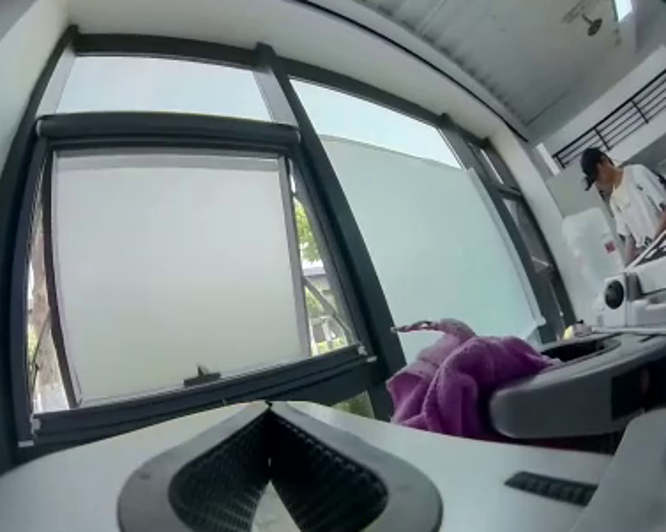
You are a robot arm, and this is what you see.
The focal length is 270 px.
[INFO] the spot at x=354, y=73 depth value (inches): 60.0
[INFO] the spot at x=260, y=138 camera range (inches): 32.1
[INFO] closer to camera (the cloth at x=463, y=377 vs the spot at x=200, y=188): cloth at x=463, y=377
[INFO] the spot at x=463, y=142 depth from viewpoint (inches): 84.4
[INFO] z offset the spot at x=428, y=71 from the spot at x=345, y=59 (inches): 11.8
